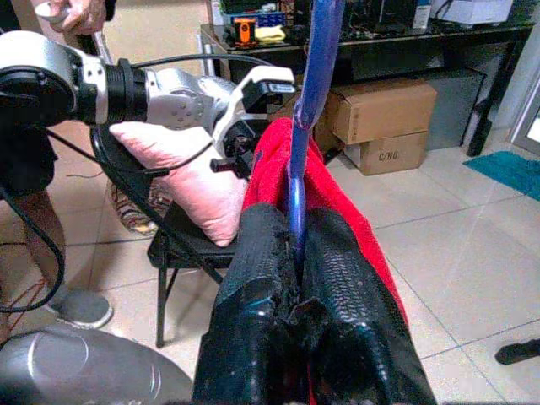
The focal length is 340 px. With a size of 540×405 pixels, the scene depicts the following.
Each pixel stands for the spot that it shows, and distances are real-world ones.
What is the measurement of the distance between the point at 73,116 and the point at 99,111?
2.2 cm

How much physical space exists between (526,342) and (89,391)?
108.0cm

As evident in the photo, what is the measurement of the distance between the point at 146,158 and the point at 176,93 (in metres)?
0.436

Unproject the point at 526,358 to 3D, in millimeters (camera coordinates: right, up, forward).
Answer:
(702, -430, 911)

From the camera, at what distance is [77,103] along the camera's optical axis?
312 mm

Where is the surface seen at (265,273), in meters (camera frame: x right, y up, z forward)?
(0.000, -0.014, 0.064)

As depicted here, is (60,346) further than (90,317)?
No

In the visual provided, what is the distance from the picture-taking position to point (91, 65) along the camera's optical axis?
1.044 ft

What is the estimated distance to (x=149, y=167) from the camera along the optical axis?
2.517 feet

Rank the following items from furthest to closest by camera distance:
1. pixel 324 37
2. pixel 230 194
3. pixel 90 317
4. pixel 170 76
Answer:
pixel 90 317
pixel 230 194
pixel 170 76
pixel 324 37

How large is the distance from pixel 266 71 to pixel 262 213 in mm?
260

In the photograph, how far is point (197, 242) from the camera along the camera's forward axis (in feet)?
2.812

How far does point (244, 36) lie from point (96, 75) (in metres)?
1.194

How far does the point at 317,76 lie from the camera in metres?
0.068

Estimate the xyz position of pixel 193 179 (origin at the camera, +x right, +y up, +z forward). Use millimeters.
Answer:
(-171, 45, 800)

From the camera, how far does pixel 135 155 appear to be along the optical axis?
75.3 cm

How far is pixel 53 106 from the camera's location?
29.4 cm

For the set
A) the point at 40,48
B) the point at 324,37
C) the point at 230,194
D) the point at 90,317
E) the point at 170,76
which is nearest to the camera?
the point at 324,37

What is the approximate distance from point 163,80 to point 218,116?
0.067 m

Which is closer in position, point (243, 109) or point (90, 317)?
point (243, 109)

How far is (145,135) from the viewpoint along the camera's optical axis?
0.738 meters

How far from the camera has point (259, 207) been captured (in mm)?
90
